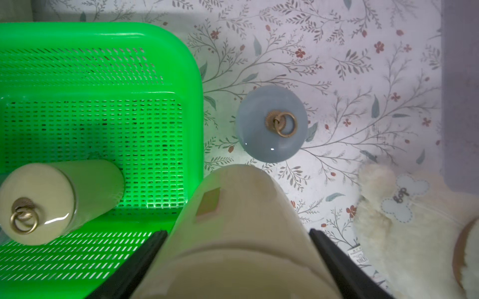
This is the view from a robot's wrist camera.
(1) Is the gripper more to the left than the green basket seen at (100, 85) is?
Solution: No
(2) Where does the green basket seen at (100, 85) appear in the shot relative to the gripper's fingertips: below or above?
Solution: Above
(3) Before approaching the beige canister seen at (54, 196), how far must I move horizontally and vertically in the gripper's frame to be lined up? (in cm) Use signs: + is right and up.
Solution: [-18.8, -3.1]
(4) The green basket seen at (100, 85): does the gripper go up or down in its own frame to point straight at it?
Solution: up
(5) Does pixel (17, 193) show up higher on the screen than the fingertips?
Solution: Yes
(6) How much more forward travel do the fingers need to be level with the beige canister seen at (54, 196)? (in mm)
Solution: 66
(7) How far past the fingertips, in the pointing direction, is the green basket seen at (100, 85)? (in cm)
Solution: 19.9
